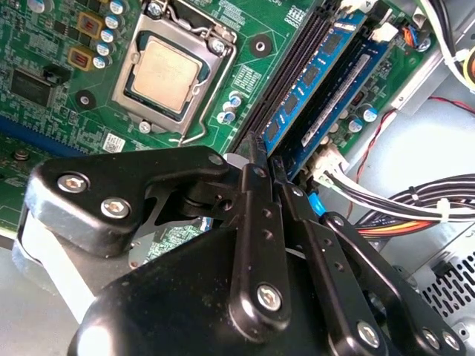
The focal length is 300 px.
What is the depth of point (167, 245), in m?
0.226
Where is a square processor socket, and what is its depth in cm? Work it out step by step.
Position in the image: (165, 72)
Opposite edges: (138, 62), (192, 88)
Apparent size = sqrt((192 - 138)**2 + (88 - 62)**2) = 60 px
Actual size ~ 3.1 cm
Depth = focal length * actual size / apparent size = 300 * 3.1 / 60 = 15.5 cm
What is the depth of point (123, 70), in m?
0.158
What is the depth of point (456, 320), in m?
0.224
